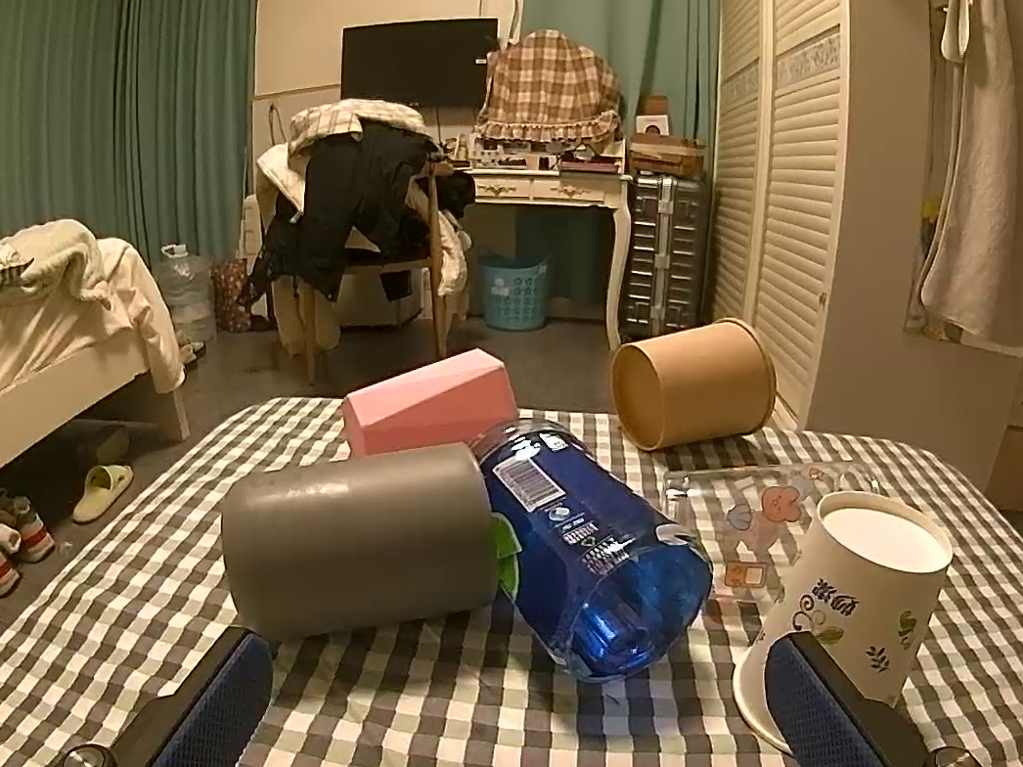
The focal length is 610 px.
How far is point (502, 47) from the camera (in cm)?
219.9
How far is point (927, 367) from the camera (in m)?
1.138
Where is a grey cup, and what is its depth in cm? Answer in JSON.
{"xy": [359, 543], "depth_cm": 21.3}
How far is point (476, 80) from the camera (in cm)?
225.2
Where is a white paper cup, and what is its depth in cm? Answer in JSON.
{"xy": [853, 607], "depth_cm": 16.5}
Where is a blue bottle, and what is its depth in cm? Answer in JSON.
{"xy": [594, 548], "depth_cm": 19.8}
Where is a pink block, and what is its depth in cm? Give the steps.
Location: (432, 416)
Edge pixels: (348, 440), (510, 382)
Apparent span = √((510 - 348)² + (440 - 382)²) = 172 px
Physical span ≈ 10.2 cm
Distance from the camera = focal length × physical span / apparent span = 610 × 10.2 / 172 = 36.2 cm
